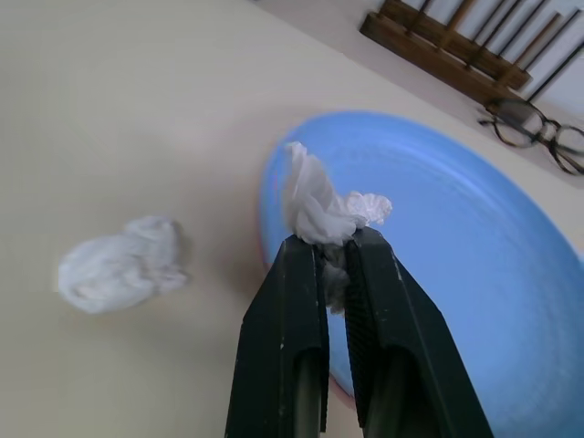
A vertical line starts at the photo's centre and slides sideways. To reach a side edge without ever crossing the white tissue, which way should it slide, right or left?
Right.

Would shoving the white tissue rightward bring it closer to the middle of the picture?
Yes.

